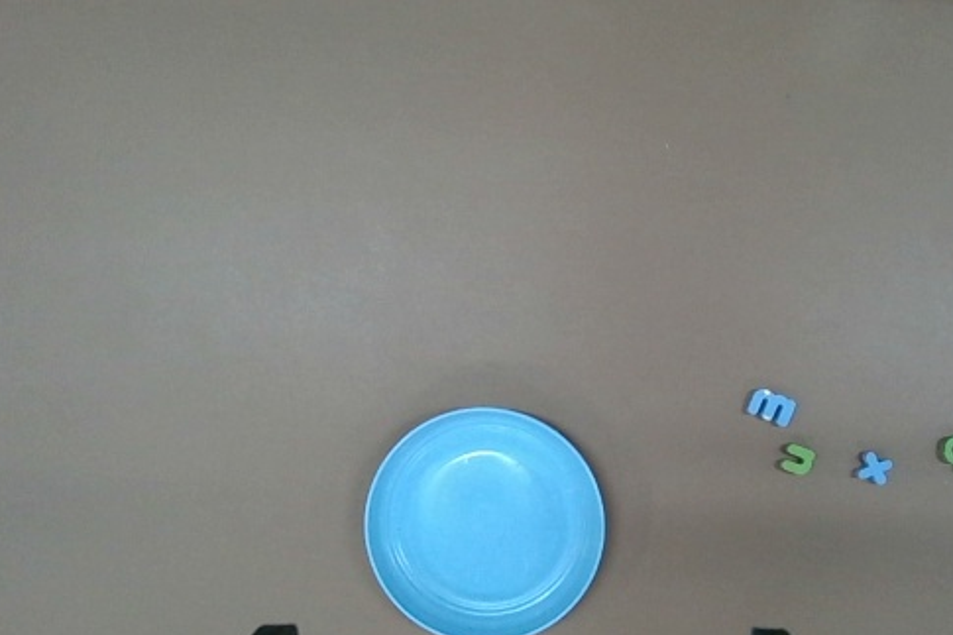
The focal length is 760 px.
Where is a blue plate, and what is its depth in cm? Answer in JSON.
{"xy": [484, 512], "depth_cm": 65.1}
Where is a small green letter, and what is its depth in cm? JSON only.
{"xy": [798, 462], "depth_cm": 65.3}
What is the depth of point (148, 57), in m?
0.64
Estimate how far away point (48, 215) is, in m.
0.64
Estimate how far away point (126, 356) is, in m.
0.65
